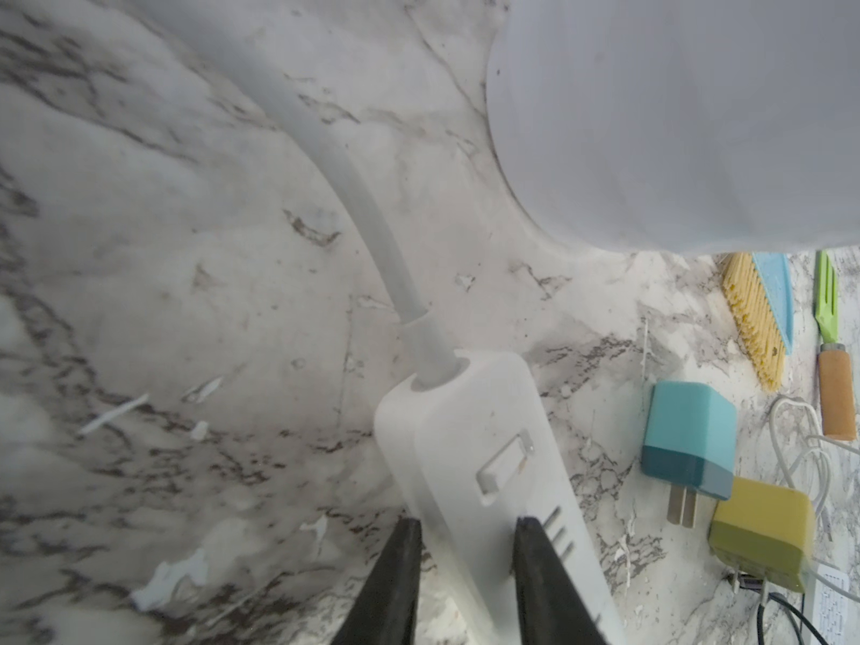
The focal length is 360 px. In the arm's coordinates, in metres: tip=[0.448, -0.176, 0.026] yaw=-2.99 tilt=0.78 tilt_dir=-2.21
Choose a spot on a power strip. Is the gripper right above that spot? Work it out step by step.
Power strip: at (477, 424)
Where the gripper would land: (461, 532)
Offset right in the picture: about -0.005 m, ignoring height (the point only appears right of the landing spot because of the viewpoint)
Offset up in the picture: about 0.028 m
Picture right, in the arm's axes = (cos(yaw), sin(yaw)) = (cos(-2.99), sin(-2.99)) = (-0.989, -0.151)
Picture up, in the arm's axes = (-sin(yaw), cos(yaw)) = (0.151, -0.989)
Move = offset right * picture right + offset up * picture up = -0.005 * (-0.989, -0.151) + 0.028 * (0.151, -0.989) = (0.009, -0.027) m
Goal = tip + move = (0.448, -0.176) + (0.009, -0.027) = (0.457, -0.203) m
Length of the move = sqrt(0.009^2 + (-0.027)^2) = 0.028 m
Lined up (within 0.02 m)? 0.028 >= 0.02, so no
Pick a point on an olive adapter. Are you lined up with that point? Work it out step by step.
Olive adapter: at (760, 536)
Where the gripper would land: (461, 532)
Offset right in the picture: about 0.199 m
Offset up in the picture: about -0.055 m
Picture right, in the arm's axes = (cos(yaw), sin(yaw)) = (cos(-2.99), sin(-2.99)) = (-0.989, -0.151)
Picture up, in the arm's axes = (-sin(yaw), cos(yaw)) = (0.151, -0.989)
Move = offset right * picture right + offset up * picture up = 0.199 * (-0.989, -0.151) + (-0.055) * (0.151, -0.989) = (-0.205, 0.024) m
Goal = tip + move = (0.448, -0.176) + (-0.205, 0.024) = (0.243, -0.152) m
Length of the move = sqrt((-0.205)^2 + 0.024^2) = 0.206 m
Lined up (within 0.02 m)? 0.206 >= 0.02, so no
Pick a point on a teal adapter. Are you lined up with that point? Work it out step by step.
Teal adapter: at (689, 435)
Where the gripper would land: (461, 532)
Offset right in the picture: about 0.123 m
Offset up in the picture: about 0.008 m
Picture right, in the arm's axes = (cos(yaw), sin(yaw)) = (cos(-2.99), sin(-2.99)) = (-0.989, -0.151)
Picture up, in the arm's axes = (-sin(yaw), cos(yaw)) = (0.151, -0.989)
Move = offset right * picture right + offset up * picture up = 0.123 * (-0.989, -0.151) + 0.008 * (0.151, -0.989) = (-0.120, -0.026) m
Goal = tip + move = (0.448, -0.176) + (-0.120, -0.026) = (0.328, -0.202) m
Length of the move = sqrt((-0.120)^2 + (-0.026)^2) = 0.123 m
Lined up (within 0.02 m)? 0.123 >= 0.02, so no
